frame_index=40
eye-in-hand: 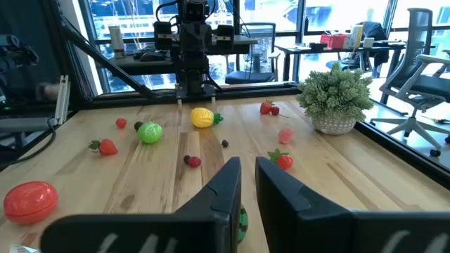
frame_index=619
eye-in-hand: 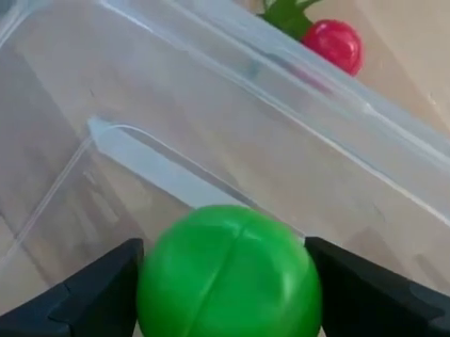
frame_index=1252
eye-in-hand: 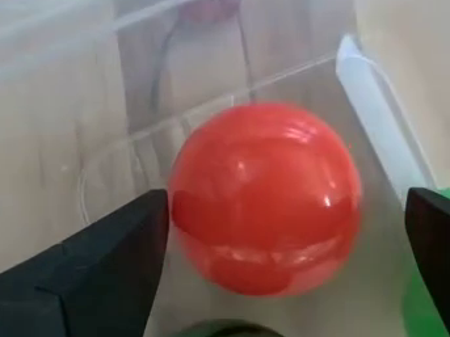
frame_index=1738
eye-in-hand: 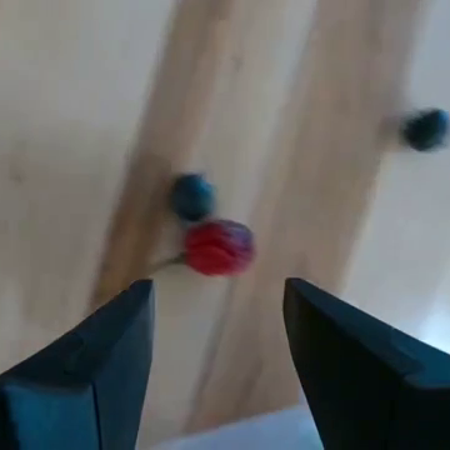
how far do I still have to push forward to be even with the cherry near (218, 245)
Along the gripper's pointing direction, the cherry near (218, 245) lies ahead of the fingertips by 1.8 cm.
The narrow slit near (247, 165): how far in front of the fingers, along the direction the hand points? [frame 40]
Moving straight along its axis, the tool tip reaches the level of the narrow slit near (247, 165) after 26.6 cm.
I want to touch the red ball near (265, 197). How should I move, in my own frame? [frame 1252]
Using the gripper's own axes, the move from the fingertips to the red ball near (265, 197) is 0.6 cm to the left, 0.5 cm up and 0.4 cm back.
